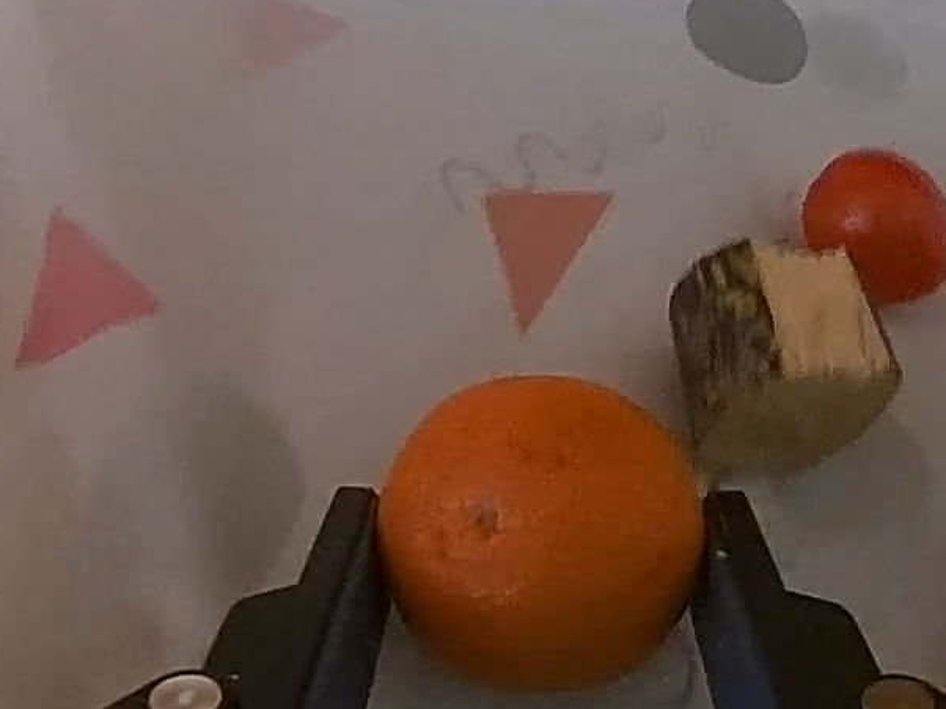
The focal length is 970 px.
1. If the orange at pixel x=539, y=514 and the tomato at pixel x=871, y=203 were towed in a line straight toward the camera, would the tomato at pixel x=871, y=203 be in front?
No
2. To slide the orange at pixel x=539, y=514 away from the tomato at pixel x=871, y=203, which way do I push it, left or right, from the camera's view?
Left
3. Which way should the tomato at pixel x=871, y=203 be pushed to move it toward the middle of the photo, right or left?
Left
